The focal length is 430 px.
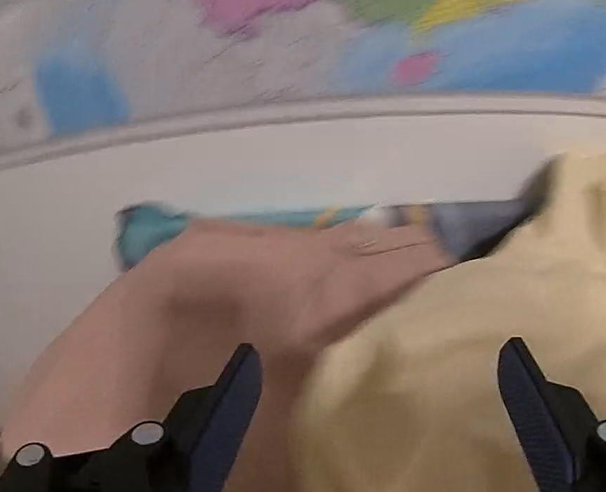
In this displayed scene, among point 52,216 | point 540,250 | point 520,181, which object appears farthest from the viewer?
point 52,216

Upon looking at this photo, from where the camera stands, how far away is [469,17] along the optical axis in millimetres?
309

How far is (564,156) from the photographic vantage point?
0.367m

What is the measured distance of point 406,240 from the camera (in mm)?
368

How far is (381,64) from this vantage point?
0.351 metres

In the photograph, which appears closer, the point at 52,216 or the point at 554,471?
the point at 554,471

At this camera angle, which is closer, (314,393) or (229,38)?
(314,393)

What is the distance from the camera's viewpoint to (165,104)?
407mm

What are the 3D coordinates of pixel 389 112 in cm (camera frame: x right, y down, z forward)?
(7.7, -12.3, 37.8)

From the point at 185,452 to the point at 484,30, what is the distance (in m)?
0.371

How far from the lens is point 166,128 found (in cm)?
42.4

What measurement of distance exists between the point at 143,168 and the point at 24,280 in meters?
0.350

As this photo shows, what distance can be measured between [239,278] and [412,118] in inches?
8.32

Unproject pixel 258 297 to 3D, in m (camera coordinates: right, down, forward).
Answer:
(-0.034, 0.038, 0.323)

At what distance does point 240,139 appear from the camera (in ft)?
1.377

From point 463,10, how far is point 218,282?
304 millimetres

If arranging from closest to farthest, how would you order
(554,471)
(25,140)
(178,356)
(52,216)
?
(554,471) < (178,356) < (25,140) < (52,216)

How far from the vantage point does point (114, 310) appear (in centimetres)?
31.9

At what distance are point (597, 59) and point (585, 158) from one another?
0.351ft

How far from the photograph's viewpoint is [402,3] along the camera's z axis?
1.031 ft

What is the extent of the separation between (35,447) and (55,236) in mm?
560

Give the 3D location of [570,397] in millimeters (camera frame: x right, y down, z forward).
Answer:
(60, 36, 81)

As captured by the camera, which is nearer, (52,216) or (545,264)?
(545,264)
